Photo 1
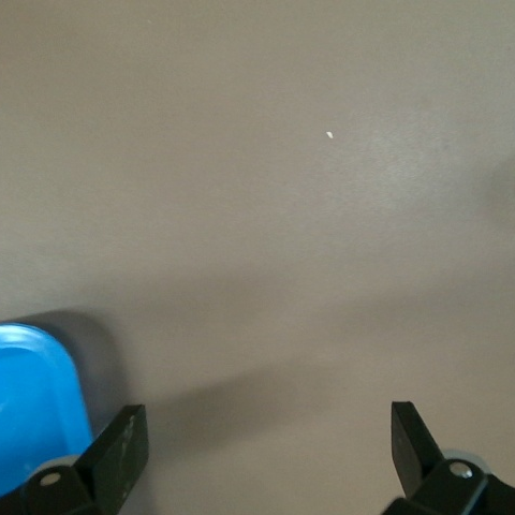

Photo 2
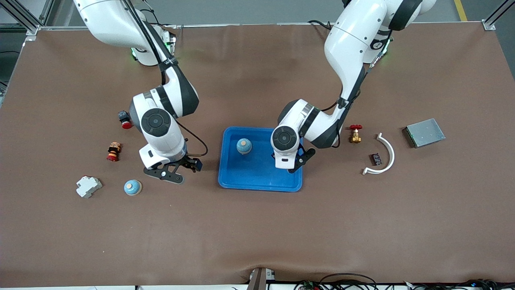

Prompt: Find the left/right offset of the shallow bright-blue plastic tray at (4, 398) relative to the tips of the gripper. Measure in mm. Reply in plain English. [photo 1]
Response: Looks like 177 millimeters left.

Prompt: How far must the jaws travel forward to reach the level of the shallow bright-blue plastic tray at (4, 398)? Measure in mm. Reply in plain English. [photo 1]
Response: Around 99 millimeters to go.

